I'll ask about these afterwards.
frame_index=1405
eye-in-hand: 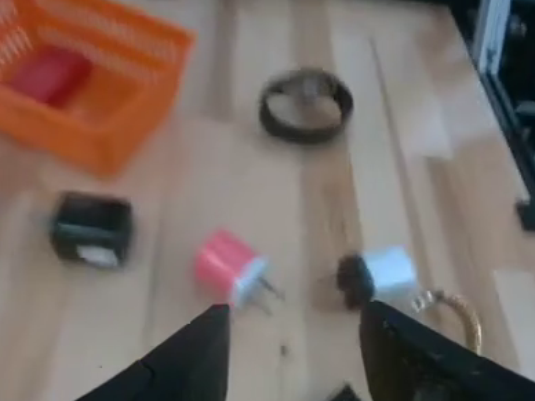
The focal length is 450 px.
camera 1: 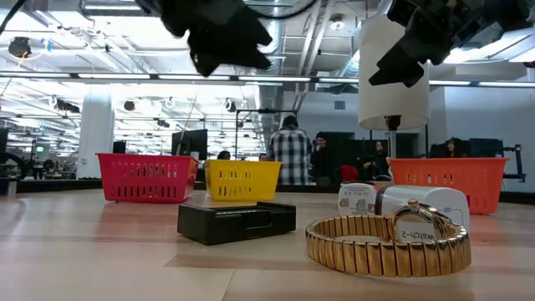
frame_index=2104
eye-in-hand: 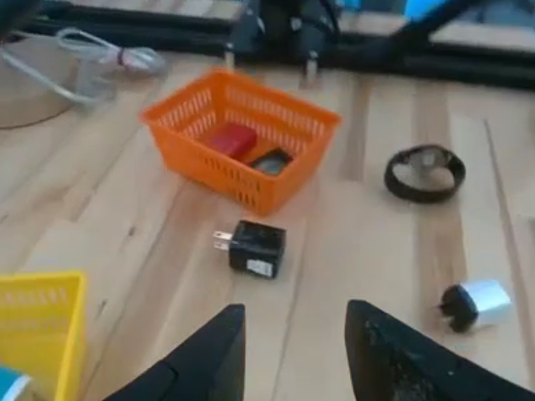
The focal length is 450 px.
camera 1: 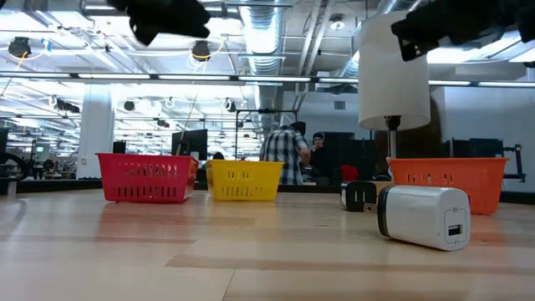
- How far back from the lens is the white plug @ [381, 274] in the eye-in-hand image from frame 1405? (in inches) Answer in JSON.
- {"answer_in": 9.9}
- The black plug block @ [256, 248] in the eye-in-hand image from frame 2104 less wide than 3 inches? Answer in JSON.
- {"answer": true}
